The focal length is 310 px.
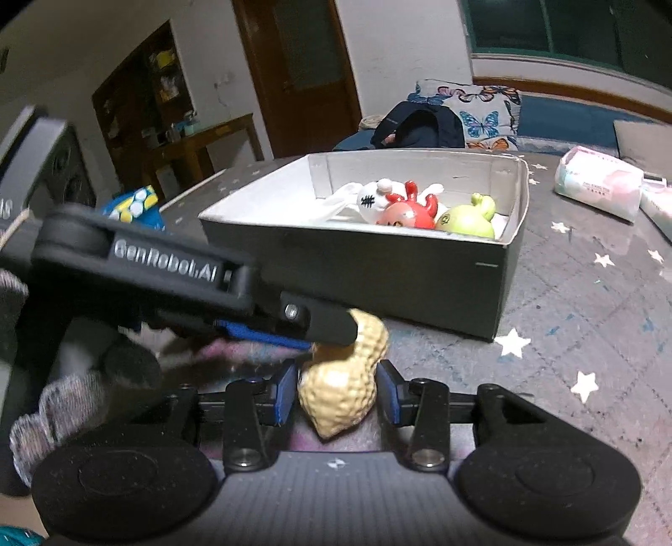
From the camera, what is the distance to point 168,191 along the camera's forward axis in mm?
3707

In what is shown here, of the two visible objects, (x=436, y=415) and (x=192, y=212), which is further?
(x=192, y=212)

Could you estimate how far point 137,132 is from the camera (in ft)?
9.806

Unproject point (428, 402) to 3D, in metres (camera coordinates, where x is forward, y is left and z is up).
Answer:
(0.083, -0.026, -0.032)

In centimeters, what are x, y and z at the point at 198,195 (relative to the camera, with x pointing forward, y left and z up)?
(64.5, 31.7, 22.1)

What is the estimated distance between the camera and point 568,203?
11.76 inches

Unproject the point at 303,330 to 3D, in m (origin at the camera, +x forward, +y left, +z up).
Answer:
(0.136, 0.015, -0.017)

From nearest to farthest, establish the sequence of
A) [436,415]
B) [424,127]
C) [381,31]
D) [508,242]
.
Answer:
[436,415] < [508,242] < [424,127] < [381,31]

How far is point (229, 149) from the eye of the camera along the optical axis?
8.158 ft

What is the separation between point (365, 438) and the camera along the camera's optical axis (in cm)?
15.2

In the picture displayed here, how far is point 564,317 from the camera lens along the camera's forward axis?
0.588 feet

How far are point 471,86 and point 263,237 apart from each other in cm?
169.4

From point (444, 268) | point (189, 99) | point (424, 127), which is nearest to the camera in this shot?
point (444, 268)

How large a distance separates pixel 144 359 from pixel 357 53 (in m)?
2.170

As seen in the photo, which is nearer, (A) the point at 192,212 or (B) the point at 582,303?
(B) the point at 582,303

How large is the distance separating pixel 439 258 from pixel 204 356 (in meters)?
0.186

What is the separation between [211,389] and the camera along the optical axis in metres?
0.199

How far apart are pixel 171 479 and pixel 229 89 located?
2.845 metres

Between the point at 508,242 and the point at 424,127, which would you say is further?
the point at 424,127

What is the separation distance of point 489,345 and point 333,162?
308mm

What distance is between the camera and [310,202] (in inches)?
16.85

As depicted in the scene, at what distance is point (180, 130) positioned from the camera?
7.280 feet

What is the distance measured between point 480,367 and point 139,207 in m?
0.514
